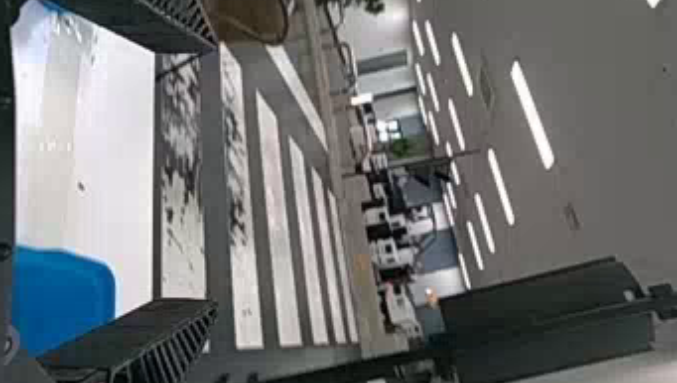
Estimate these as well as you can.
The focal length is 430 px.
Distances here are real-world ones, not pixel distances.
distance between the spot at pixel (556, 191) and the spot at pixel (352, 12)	5.52m
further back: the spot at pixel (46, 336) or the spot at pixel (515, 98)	The spot at pixel (515, 98)
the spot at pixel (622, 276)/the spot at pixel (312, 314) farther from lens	The spot at pixel (312, 314)
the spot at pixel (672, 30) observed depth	2.19m
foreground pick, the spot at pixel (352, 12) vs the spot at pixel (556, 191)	The spot at pixel (556, 191)
